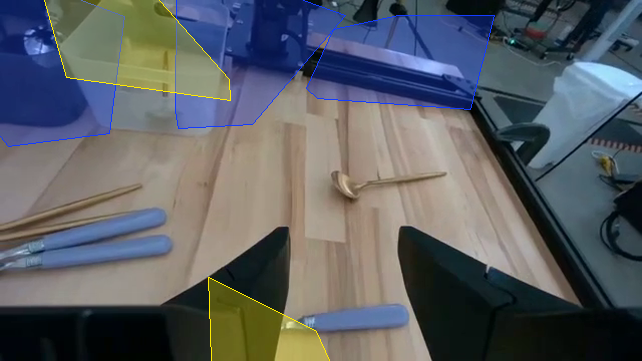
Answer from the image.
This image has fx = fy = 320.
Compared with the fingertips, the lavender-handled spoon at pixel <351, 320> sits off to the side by 1.5 cm to the right.
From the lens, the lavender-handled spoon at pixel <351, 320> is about 25.8 cm away.
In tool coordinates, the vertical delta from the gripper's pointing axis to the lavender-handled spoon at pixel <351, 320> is 13.8 cm down.
